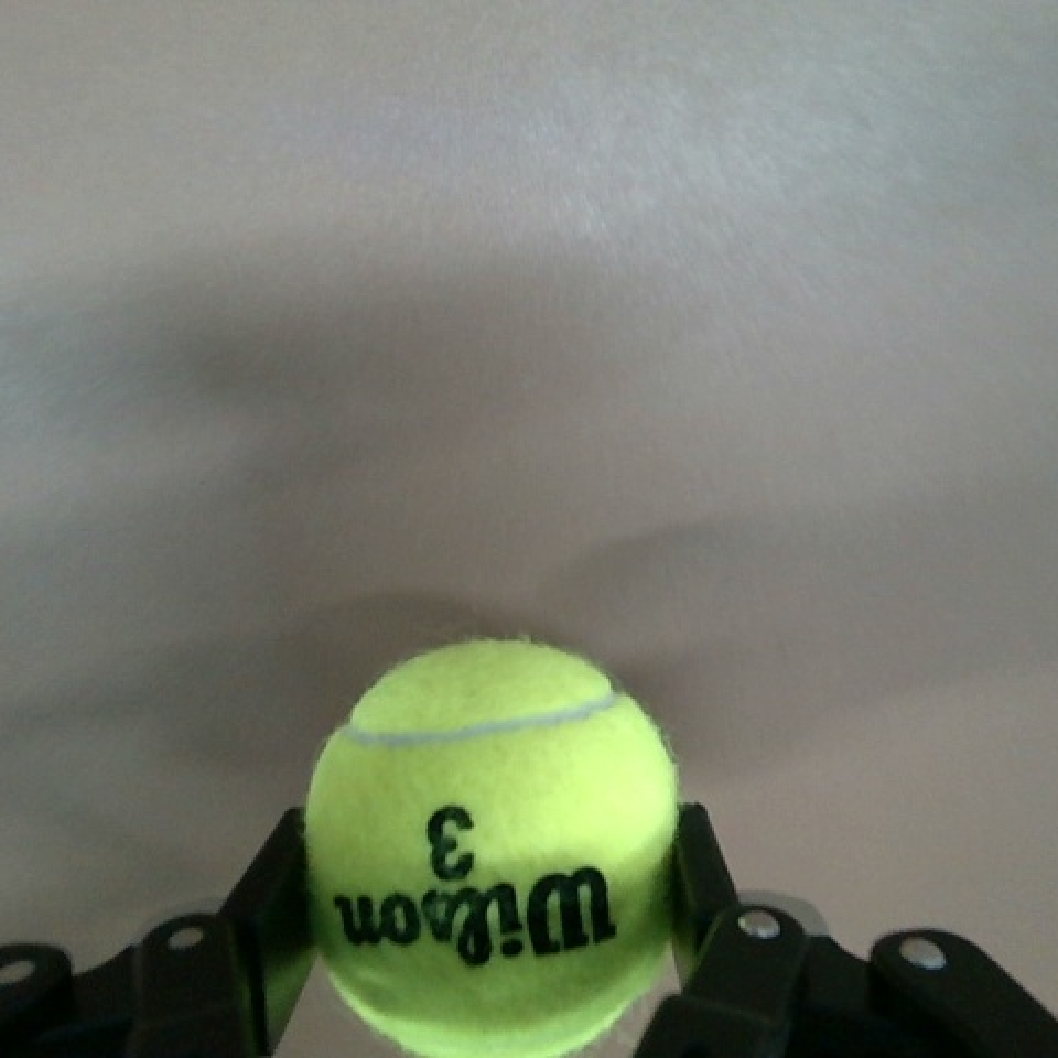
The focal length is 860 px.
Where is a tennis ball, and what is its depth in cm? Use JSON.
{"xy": [494, 794], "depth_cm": 12.7}
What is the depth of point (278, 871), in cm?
13.1
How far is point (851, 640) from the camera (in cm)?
20.7
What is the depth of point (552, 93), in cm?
16.9
